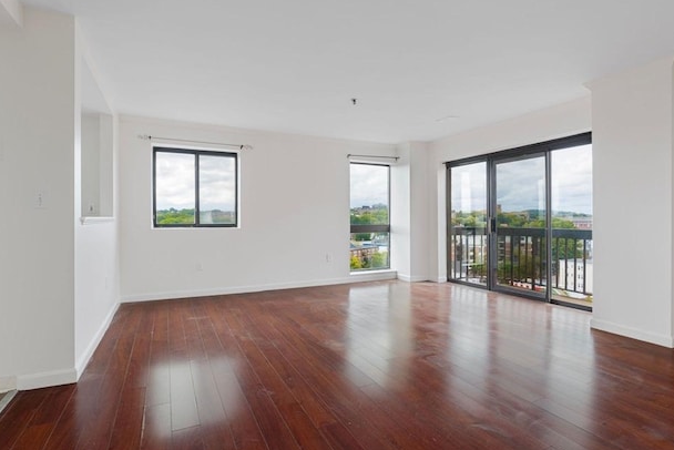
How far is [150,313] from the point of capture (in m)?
4.13

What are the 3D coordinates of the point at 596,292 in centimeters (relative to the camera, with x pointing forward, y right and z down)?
(353, 252, 65)

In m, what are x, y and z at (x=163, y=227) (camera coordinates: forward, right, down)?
(4.88, -2.34, 0.04)

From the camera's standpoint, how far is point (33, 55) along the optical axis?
229 cm

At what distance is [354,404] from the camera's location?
2.10 m

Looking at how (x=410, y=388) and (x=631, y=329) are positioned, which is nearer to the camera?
(x=410, y=388)

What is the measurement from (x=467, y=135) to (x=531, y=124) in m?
1.07

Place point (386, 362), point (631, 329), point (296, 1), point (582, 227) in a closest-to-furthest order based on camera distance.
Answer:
1. point (296, 1)
2. point (386, 362)
3. point (631, 329)
4. point (582, 227)

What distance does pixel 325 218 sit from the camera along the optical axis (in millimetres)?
5885

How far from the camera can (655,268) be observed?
3093 mm

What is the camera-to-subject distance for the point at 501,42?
2716 mm

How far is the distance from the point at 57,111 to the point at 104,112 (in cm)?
189

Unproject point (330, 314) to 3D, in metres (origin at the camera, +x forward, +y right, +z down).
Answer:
(4.10, -0.07, 1.00)

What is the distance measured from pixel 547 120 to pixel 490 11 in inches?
101

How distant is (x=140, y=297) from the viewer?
4682mm

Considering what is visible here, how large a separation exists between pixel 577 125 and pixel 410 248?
2967mm

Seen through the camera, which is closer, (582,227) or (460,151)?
(582,227)

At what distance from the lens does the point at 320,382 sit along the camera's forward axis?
237 cm

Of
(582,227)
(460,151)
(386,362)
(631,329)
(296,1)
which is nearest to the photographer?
(296,1)

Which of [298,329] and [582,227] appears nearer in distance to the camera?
[298,329]

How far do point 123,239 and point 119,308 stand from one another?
2.83 ft

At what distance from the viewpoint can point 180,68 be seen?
313 centimetres

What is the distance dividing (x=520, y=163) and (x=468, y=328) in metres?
2.61
